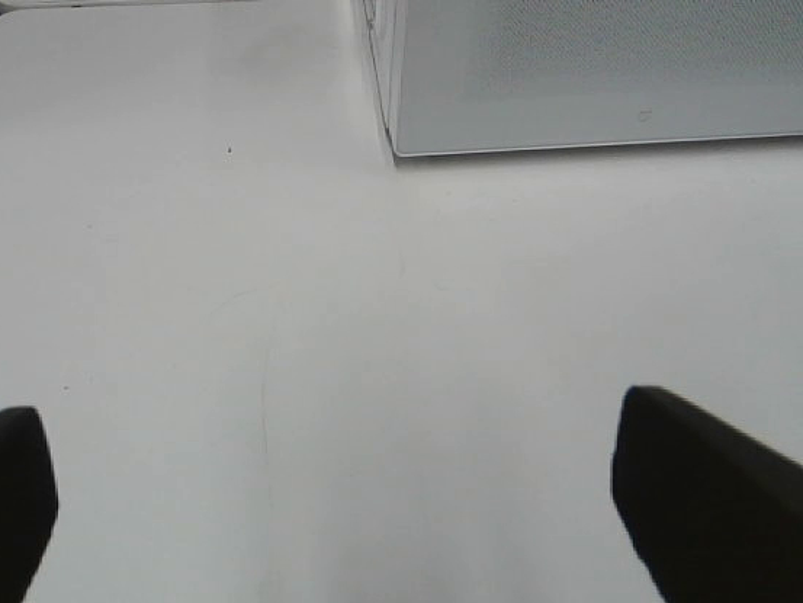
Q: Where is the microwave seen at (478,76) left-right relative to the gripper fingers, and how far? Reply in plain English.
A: Close to 10.0 centimeters to the right.
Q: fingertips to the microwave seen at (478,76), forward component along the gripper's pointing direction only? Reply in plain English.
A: Roughly 39.8 centimeters ahead of the tips.
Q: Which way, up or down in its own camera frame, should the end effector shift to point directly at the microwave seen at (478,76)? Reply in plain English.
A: Up, toward the microwave seen at (478,76).
